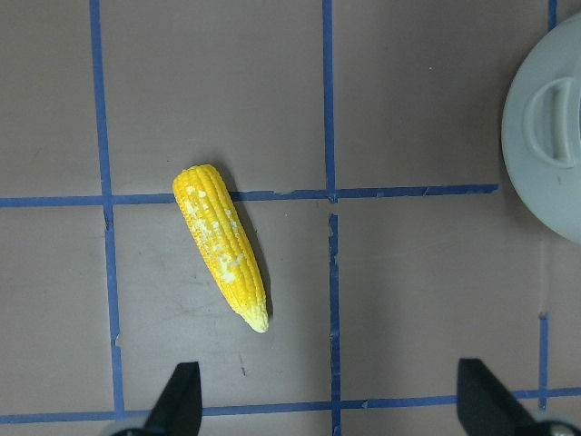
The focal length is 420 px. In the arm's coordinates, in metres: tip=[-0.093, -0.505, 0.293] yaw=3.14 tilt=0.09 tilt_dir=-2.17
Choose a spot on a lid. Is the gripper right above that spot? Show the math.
Lid: at (541, 138)
Where the gripper would land: (292, 262)
Gap right in the image ~ 0.213 m
Gap up in the image ~ 0.115 m
Image right, in the arm's axes = (cos(yaw), sin(yaw)) = (cos(3.14), sin(3.14)) = (-1.000, 0.002)
Image up, in the arm's axes = (-sin(yaw), cos(yaw)) = (-0.002, -1.000)
Move = gap right * image right + gap up * image up = 0.213 * (-1.000, 0.002) + 0.115 * (-0.002, -1.000) = (-0.213, -0.115) m
Target = tip + move = (-0.093, -0.505) + (-0.213, -0.115) = (-0.306, -0.620) m
Length of the move = sqrt((-0.213)**2 + (-0.115)**2) = 0.242 m
Lined up (within 0.02 m)? 0.242 >= 0.02, so no
